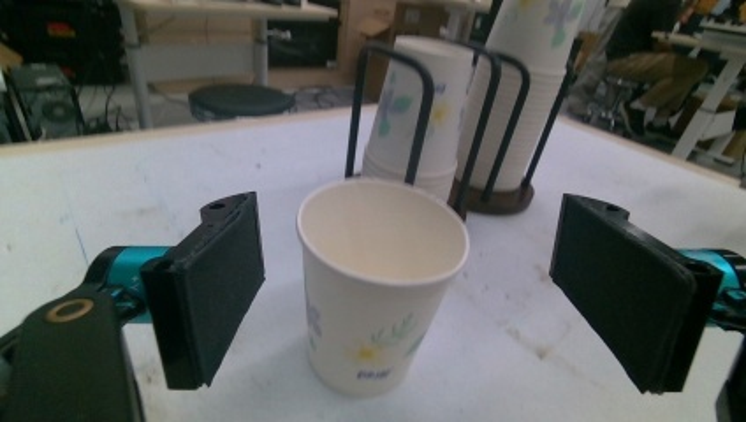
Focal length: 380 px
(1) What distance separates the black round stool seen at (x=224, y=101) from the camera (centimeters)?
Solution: 110.3 centimeters
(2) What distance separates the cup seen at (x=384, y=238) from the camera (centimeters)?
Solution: 19.1 centimeters
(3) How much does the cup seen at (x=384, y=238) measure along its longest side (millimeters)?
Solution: 95 millimeters
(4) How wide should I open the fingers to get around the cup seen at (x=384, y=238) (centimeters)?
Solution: 5.7 centimeters
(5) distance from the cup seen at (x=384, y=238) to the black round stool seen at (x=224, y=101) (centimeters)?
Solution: 106.5 centimeters
